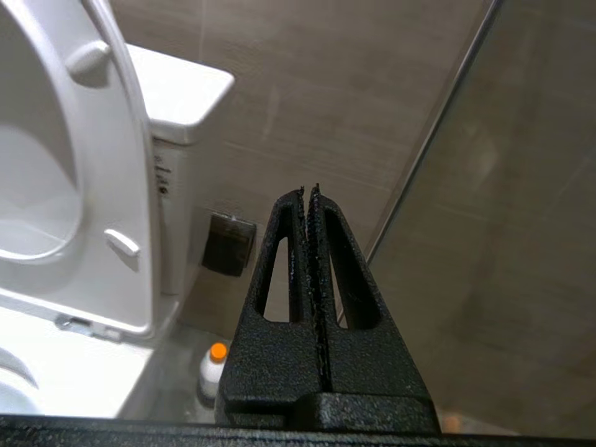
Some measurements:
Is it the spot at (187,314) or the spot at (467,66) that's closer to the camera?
the spot at (467,66)
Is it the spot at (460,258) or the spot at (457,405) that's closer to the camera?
the spot at (460,258)
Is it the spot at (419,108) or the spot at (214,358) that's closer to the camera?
the spot at (419,108)
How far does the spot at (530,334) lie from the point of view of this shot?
86.1 cm
